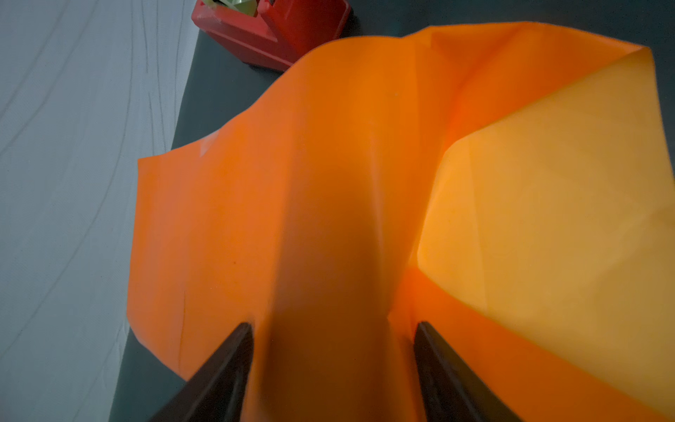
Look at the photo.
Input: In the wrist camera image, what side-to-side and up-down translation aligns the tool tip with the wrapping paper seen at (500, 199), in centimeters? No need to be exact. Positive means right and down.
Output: 8, -4
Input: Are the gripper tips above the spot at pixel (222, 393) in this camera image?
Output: yes
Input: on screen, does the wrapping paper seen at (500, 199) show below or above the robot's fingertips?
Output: above
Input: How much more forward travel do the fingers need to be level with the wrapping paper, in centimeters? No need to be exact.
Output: 4
